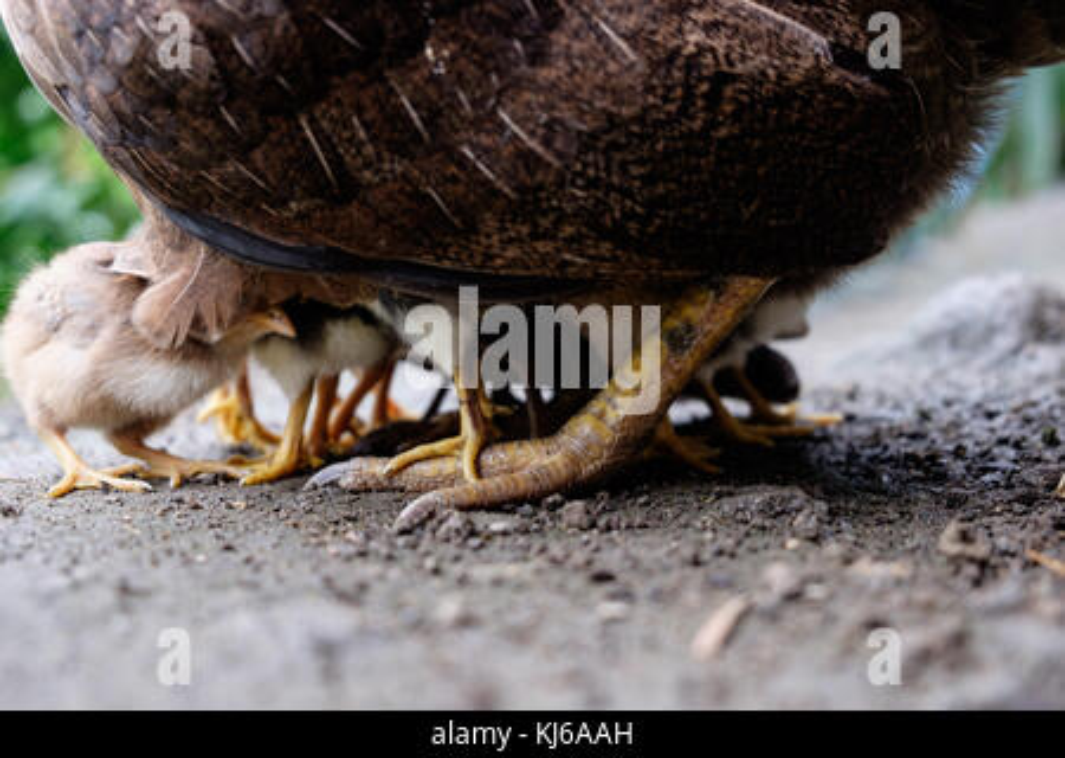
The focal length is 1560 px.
The chick seen at (320, 377) sits 45.9 centimeters from the camera.
In camera coordinates, the point at (173, 74) has a depth of 33.1 centimeters.
The camera sees the point at (301, 3) at a depth of 32.6 centimeters.
The estimated depth of the point at (157, 650) from the camera is 28.8 centimeters.
From the viewpoint of this photo, the point at (595, 62) is 33.1 centimeters away.
